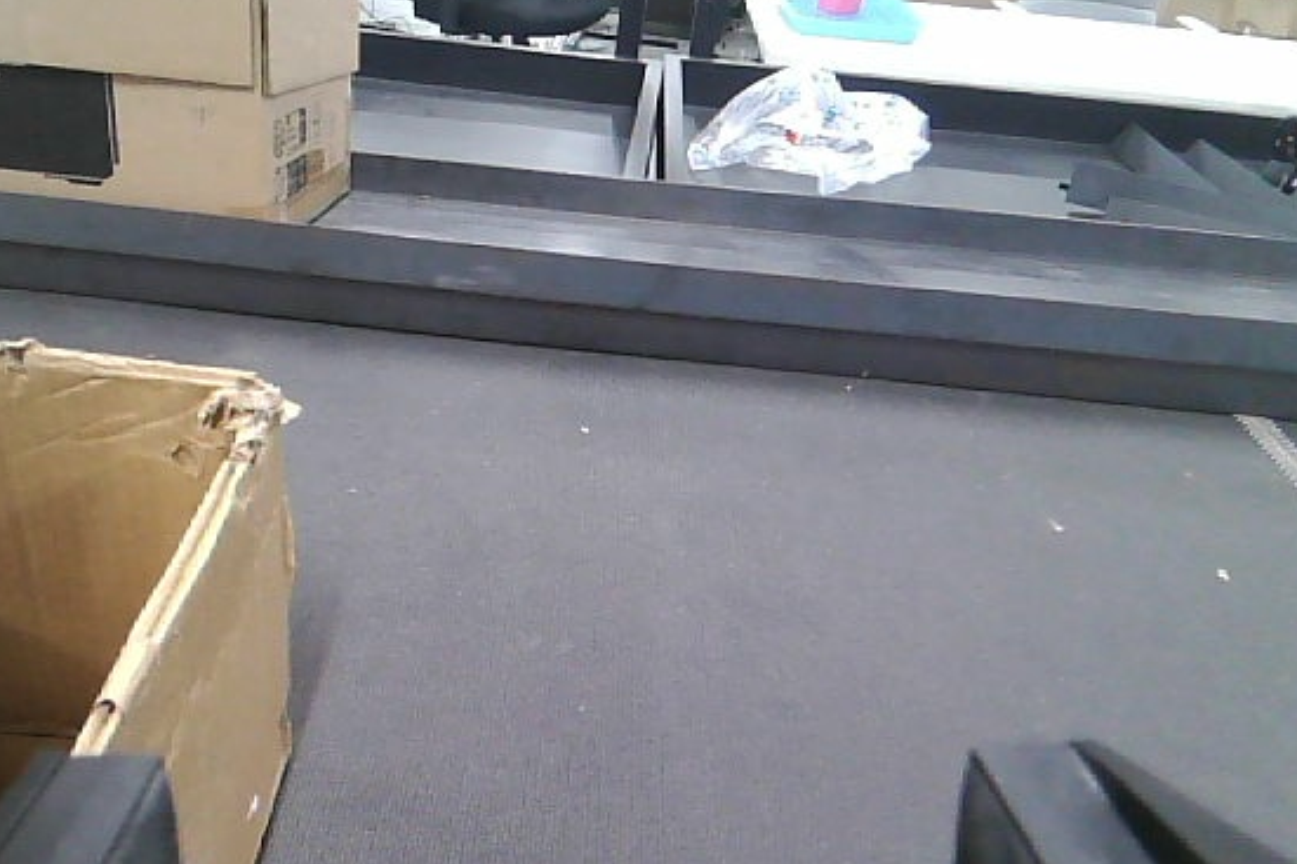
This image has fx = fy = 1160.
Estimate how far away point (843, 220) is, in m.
1.112
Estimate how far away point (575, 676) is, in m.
0.585
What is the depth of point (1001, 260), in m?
1.091
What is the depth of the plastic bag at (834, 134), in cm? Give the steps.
Physical span: about 28.3 cm
Edges: (719, 113), (925, 151)
Apparent span = sqrt((925 - 719)^2 + (151 - 113)^2) = 209 px
Depth = focal length * physical span / apparent span = 1160 * 28.3 / 209 = 157.1 cm
